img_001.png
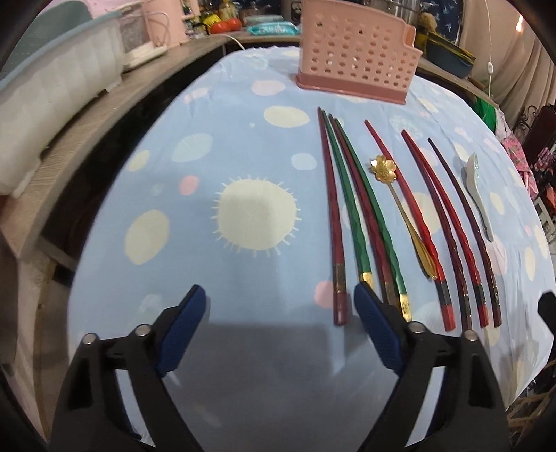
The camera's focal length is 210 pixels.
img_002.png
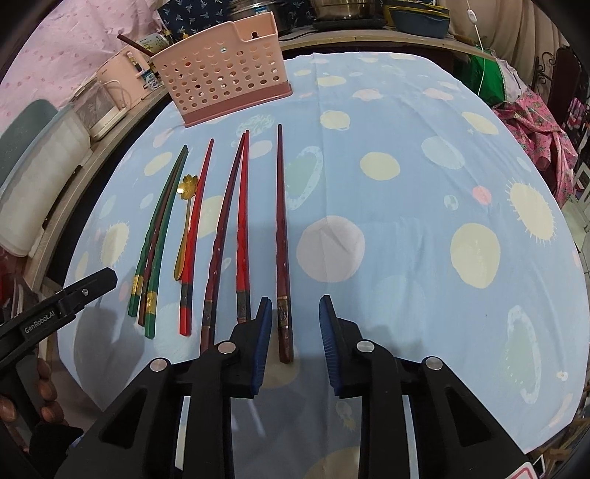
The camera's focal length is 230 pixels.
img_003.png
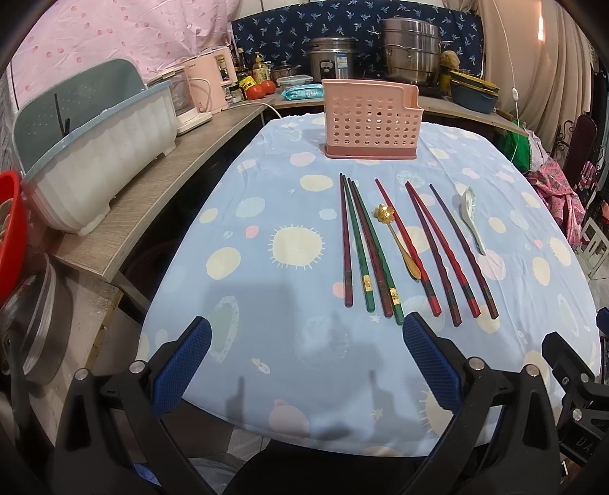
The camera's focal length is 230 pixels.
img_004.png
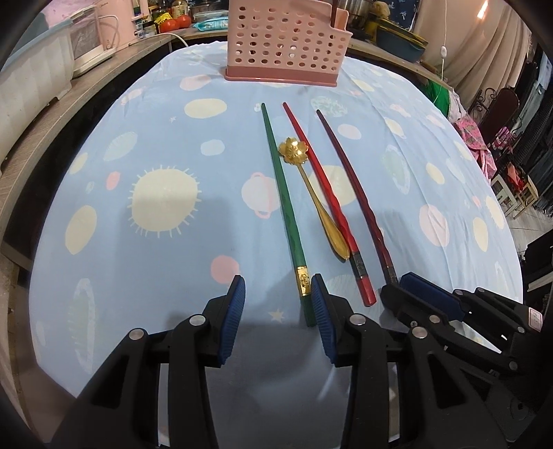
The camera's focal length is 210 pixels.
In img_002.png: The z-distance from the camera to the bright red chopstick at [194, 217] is 18.8 centimetres.
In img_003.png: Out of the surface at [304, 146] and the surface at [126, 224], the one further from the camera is the surface at [304, 146].
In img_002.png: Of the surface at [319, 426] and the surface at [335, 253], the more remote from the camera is the surface at [335, 253].
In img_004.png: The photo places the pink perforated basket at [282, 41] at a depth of 21.3 centimetres.
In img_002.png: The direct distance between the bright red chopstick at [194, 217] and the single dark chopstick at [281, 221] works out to 8.3 centimetres.
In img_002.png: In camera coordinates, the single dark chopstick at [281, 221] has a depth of 16.8 centimetres.
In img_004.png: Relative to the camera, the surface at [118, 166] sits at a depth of 16.5 centimetres.
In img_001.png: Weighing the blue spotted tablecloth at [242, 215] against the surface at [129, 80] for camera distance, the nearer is the blue spotted tablecloth at [242, 215].
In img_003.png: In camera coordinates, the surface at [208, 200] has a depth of 37.3 centimetres.
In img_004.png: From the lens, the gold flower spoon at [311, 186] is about 17.5 centimetres away.
